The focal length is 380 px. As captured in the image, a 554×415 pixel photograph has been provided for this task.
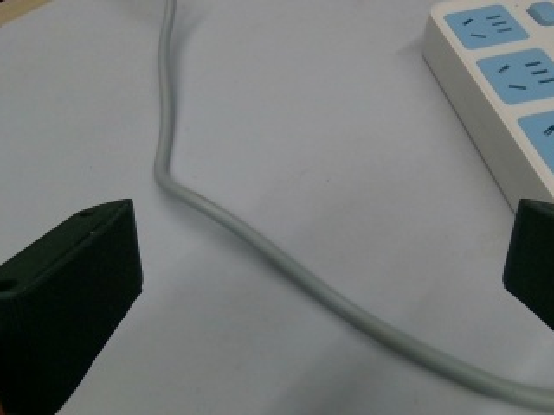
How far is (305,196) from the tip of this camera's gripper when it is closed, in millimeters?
83

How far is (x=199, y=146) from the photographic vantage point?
0.737 ft

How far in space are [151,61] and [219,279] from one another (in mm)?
185

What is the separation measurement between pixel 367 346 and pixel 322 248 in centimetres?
4.8

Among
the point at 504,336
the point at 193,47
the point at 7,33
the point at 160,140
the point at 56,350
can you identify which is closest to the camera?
the point at 56,350

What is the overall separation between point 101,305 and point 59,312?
0.037 ft

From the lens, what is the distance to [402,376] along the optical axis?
143 mm

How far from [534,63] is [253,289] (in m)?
0.176

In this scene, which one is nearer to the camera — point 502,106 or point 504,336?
point 504,336

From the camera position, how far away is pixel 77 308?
70 mm

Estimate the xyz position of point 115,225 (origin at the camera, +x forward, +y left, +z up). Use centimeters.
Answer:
(8.1, 3.4, -0.4)

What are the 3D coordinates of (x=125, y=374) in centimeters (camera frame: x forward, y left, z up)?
(16.1, 6.4, -7.1)

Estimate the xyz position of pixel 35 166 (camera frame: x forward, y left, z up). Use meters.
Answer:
(0.238, 0.149, 0.025)

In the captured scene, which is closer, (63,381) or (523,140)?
(63,381)

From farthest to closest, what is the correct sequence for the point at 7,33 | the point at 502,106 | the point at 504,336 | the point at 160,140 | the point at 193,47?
the point at 7,33
the point at 193,47
the point at 160,140
the point at 502,106
the point at 504,336

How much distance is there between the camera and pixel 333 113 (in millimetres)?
222

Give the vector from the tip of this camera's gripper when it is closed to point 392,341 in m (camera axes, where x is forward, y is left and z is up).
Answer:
(0.035, -0.031, -0.046)

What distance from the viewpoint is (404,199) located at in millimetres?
184

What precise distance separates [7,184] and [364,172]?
21.2 centimetres

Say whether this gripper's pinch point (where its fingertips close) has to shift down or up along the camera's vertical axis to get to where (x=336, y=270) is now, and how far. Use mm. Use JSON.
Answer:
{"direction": "down", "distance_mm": 21}

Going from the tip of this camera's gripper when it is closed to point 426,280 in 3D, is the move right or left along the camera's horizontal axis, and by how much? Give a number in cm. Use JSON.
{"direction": "right", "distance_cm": 5.1}

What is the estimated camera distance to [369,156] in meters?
0.202

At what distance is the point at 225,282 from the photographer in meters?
0.176

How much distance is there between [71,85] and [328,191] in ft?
0.687

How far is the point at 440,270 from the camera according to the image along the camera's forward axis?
0.534 ft

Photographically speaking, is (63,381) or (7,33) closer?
(63,381)

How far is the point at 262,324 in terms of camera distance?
163 mm
